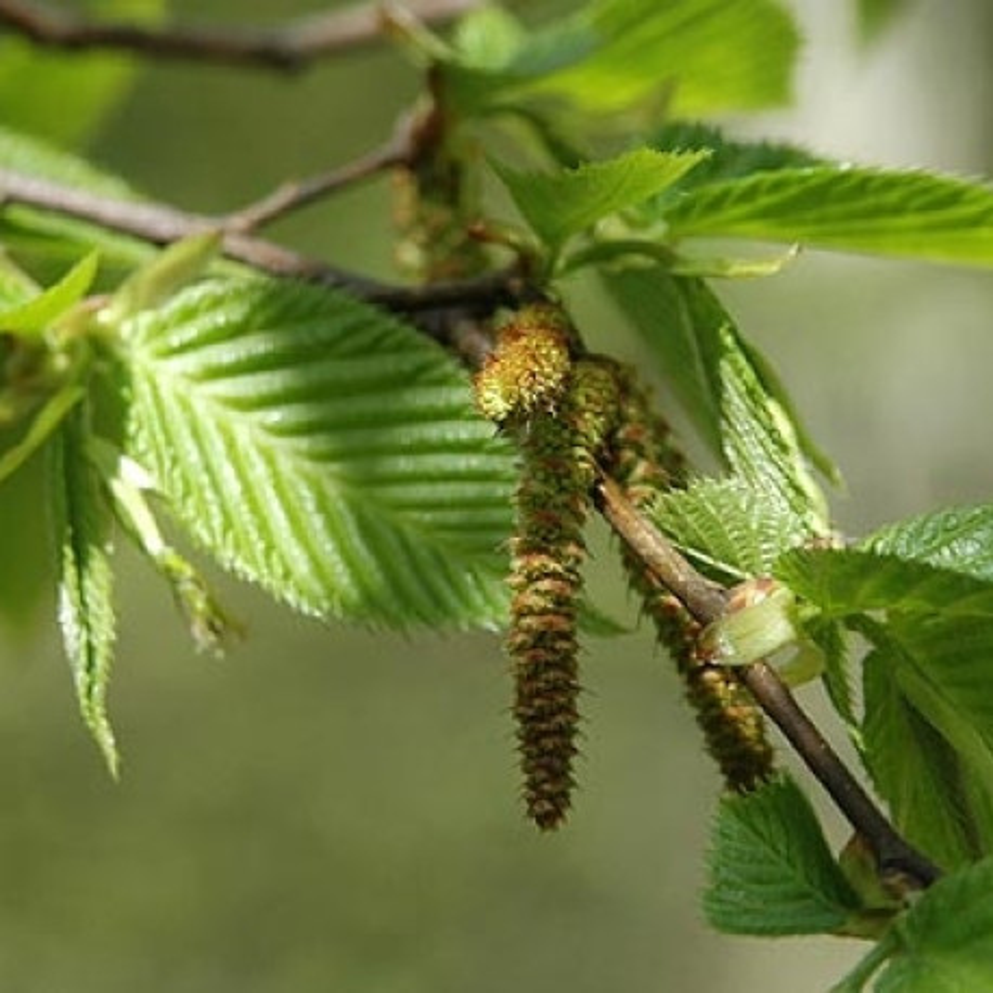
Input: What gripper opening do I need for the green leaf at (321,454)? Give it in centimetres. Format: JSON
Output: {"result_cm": 3}
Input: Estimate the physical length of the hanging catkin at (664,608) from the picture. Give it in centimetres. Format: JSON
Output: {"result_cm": 4}
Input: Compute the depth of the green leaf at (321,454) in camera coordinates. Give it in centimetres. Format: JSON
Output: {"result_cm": 35}
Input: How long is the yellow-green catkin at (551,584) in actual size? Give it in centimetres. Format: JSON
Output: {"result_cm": 4}
